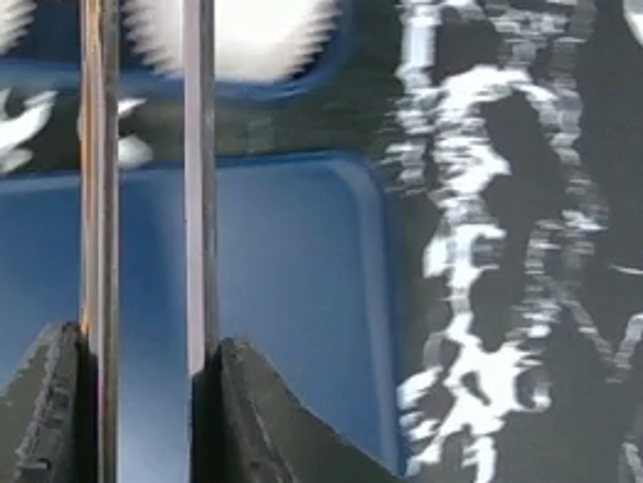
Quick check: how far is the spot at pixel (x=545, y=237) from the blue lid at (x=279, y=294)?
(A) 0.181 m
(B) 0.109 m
(B) 0.109 m
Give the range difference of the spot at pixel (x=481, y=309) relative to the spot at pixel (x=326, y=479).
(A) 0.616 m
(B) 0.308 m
(B) 0.308 m
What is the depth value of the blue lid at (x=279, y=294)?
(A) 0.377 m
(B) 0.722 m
(A) 0.377 m
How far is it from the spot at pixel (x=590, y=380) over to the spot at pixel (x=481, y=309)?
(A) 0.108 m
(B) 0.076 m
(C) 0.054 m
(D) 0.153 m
(C) 0.054 m
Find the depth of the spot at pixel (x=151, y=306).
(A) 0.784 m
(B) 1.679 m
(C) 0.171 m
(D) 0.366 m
(D) 0.366 m
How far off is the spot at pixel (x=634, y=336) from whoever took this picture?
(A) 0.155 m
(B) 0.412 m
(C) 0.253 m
(B) 0.412 m
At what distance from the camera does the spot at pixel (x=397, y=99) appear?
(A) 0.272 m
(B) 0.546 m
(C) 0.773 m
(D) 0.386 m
(D) 0.386 m
